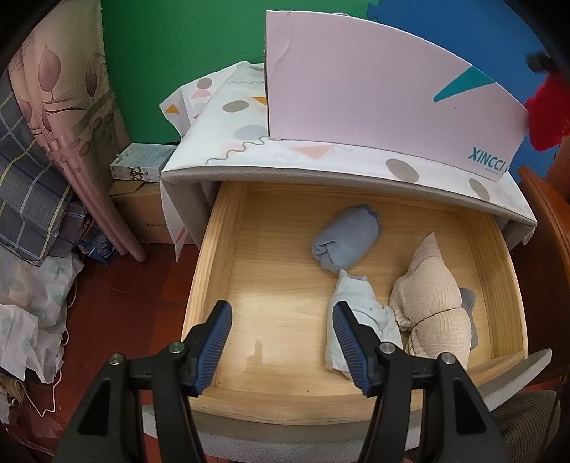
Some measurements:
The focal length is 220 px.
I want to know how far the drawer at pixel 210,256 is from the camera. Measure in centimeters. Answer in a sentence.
I'd estimate 18.8 cm.
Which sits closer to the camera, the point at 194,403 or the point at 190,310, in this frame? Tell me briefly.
The point at 194,403, by the look of it.
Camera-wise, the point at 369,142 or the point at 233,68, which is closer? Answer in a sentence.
The point at 369,142 is in front.
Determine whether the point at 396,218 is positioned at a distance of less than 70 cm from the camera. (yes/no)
Yes
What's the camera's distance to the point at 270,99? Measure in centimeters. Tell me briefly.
Estimated at 14.1 cm.
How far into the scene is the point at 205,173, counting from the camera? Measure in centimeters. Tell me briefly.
Somewhere near 15.7 cm.
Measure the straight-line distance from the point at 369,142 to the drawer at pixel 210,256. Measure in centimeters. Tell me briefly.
~17.3 cm
